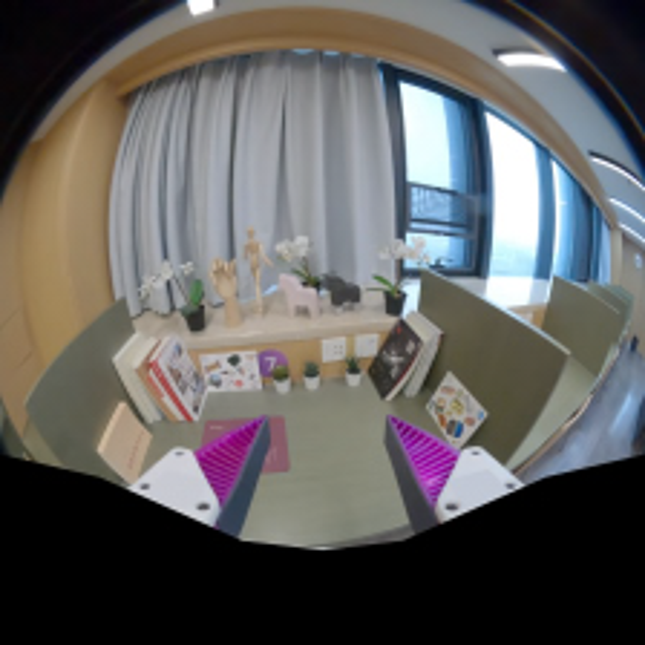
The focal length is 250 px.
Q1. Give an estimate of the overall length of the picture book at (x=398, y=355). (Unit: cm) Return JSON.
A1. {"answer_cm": 24.9}

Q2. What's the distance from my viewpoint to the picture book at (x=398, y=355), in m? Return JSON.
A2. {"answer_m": 0.812}

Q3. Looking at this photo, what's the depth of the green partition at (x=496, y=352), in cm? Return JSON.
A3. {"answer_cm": 50.4}

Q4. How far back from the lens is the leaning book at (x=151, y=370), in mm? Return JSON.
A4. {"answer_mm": 624}

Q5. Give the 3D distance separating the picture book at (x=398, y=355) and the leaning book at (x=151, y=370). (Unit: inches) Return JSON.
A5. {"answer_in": 31.4}

